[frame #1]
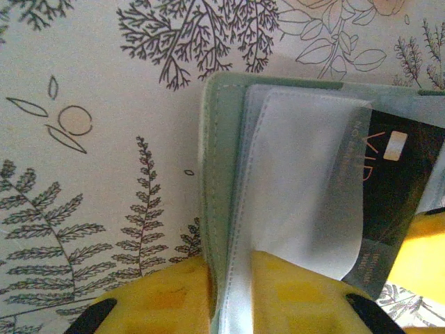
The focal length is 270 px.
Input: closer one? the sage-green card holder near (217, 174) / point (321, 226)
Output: sage-green card holder near (217, 174)
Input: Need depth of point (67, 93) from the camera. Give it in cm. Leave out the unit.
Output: 6
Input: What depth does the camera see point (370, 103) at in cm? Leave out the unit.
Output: 10
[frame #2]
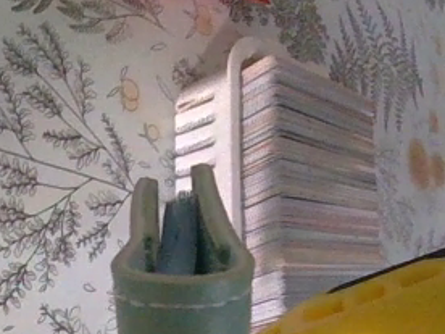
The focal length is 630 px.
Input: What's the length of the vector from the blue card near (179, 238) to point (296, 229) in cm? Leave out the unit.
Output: 17
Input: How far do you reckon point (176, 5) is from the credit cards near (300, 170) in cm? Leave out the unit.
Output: 10
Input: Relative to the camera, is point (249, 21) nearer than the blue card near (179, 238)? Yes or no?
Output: no
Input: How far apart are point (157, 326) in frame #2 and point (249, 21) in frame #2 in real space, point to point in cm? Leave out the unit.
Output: 30
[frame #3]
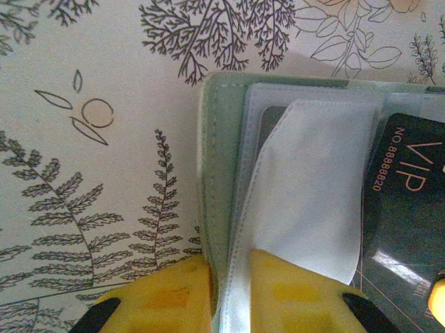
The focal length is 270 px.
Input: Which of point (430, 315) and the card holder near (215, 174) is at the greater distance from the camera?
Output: point (430, 315)
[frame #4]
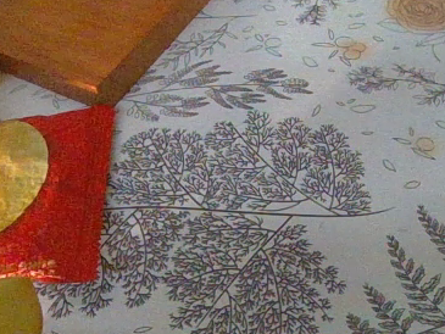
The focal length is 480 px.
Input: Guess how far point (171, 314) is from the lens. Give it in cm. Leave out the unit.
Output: 17
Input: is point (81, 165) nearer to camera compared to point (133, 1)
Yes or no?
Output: yes
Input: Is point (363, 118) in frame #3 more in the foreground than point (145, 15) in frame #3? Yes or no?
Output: no
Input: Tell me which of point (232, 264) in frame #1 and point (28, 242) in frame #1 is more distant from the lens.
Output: point (232, 264) in frame #1
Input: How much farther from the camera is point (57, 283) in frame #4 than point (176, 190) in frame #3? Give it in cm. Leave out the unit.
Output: 10
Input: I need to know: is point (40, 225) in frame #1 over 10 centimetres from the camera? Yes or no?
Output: no
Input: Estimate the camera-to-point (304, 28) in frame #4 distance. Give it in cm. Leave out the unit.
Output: 25
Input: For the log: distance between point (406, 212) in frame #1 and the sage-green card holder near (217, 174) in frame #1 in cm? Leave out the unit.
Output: 8
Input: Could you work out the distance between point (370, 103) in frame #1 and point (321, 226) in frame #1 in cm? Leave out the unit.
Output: 5
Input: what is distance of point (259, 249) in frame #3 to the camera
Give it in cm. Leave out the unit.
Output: 9
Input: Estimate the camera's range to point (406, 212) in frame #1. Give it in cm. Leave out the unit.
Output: 11
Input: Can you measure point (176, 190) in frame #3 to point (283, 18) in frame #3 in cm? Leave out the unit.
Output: 6
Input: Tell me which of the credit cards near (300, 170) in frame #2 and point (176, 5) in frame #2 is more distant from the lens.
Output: point (176, 5) in frame #2
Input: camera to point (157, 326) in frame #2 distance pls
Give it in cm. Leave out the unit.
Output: 6
